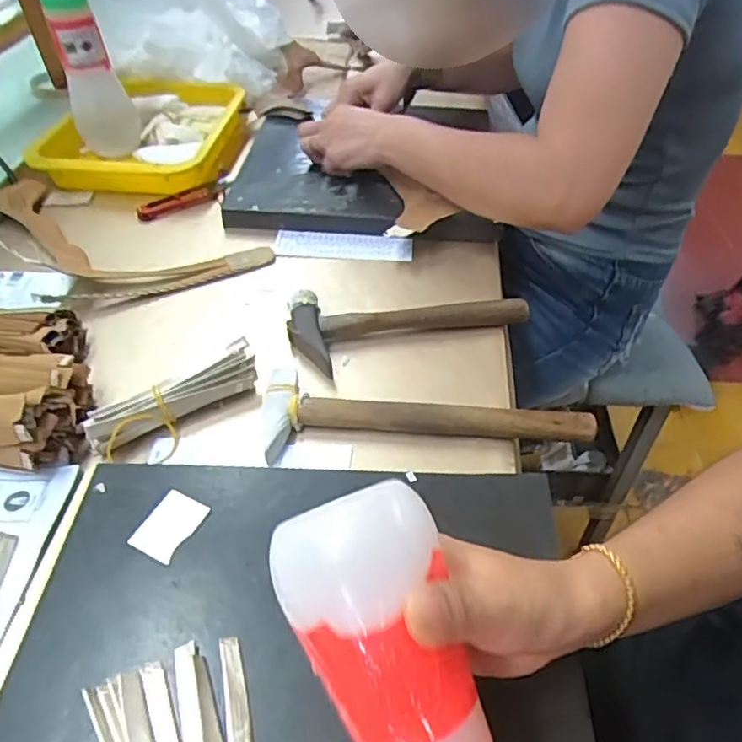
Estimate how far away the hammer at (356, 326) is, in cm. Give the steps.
Edge pixels: (288, 311), (527, 319)
True span across the view: about 20.9 cm
Apparent span = sqrt((527 - 288)^2 + (319 - 311)^2) = 239 px
Focal length: about 600 px
Depth = focal length * true span / apparent span = 600 * 20.9 / 239 = 52.5 cm
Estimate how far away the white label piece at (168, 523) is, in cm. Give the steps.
Edge pixels: (191, 498), (146, 555)
True span across the view: about 4.6 cm
Apparent span = sqrt((191 - 146)^2 + (555 - 498)^2) = 73 px
Depth = focal length * true span / apparent span = 600 * 4.6 / 73 = 37.8 cm
